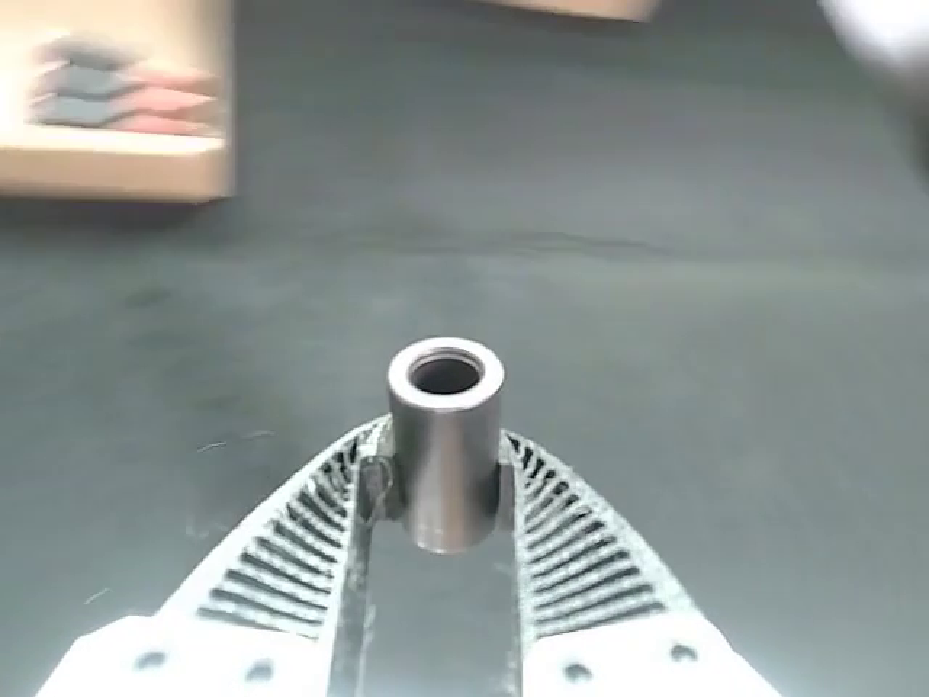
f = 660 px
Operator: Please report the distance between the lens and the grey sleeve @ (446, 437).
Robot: It's 11.0 centimeters away.
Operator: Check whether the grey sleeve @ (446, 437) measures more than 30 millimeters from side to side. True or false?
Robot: false
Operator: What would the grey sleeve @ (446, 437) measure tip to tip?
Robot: I'd guess 4.1 centimeters.
